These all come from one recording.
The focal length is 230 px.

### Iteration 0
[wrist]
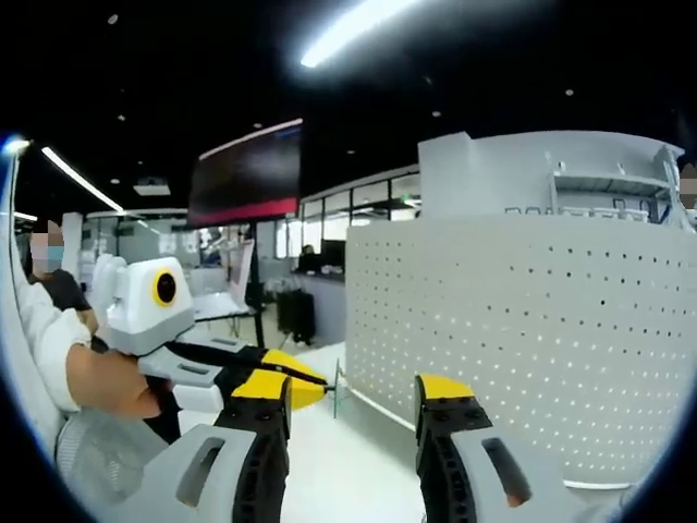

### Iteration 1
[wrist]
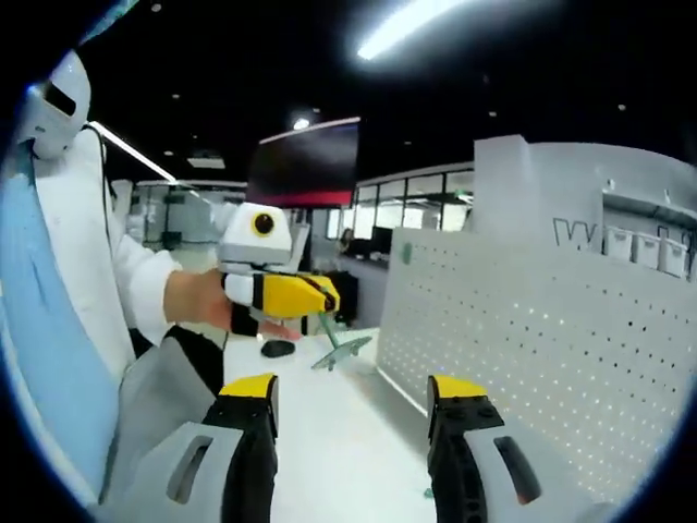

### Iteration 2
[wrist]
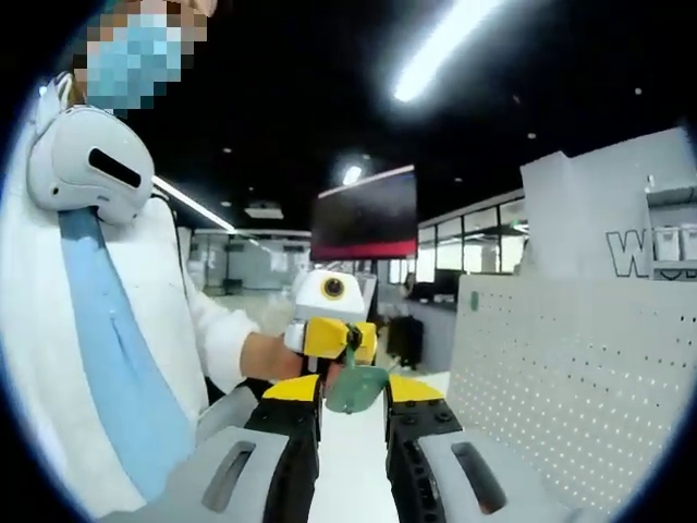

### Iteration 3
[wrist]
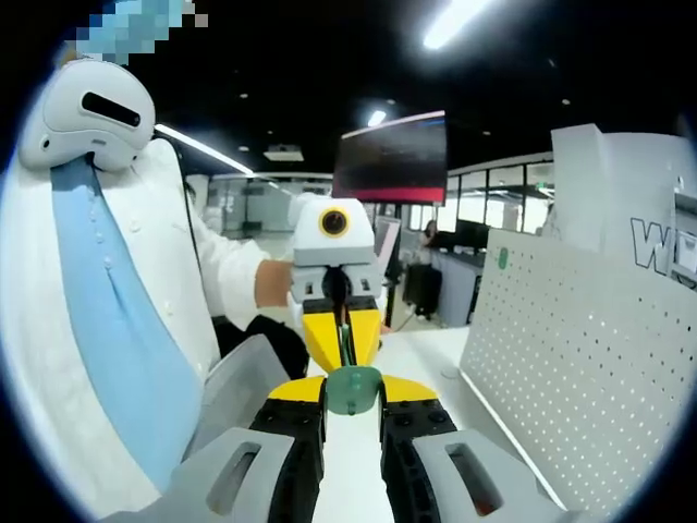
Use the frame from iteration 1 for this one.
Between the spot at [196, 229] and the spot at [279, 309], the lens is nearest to the spot at [279, 309].
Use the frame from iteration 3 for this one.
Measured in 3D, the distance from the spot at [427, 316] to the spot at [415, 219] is 308.2 centimetres.
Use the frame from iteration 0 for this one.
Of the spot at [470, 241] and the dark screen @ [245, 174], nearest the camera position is the spot at [470, 241].
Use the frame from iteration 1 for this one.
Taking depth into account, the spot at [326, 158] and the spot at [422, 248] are 53.3 centimetres apart.
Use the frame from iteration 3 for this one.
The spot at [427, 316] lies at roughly 267.8 centimetres from the camera.
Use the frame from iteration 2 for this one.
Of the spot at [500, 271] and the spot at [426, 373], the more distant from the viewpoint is the spot at [500, 271].
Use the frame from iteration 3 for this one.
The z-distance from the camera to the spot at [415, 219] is 516.2 centimetres.
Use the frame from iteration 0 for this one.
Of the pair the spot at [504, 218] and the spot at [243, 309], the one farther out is the spot at [243, 309].
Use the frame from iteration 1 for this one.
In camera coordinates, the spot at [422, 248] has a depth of 44.0 centimetres.
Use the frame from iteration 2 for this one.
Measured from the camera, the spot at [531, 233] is 217.3 centimetres away.
